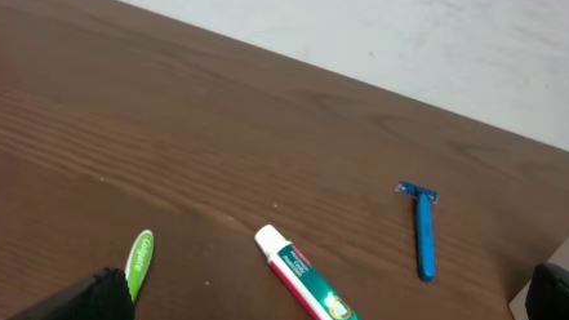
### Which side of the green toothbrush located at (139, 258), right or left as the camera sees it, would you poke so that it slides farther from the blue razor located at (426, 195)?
right

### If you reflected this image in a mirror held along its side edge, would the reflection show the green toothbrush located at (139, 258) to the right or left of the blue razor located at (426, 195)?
right

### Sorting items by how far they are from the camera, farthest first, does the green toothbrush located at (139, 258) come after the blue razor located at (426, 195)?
yes

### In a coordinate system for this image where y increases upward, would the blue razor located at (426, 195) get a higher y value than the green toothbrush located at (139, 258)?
yes

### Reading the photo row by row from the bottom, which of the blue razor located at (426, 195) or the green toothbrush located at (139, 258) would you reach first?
the green toothbrush

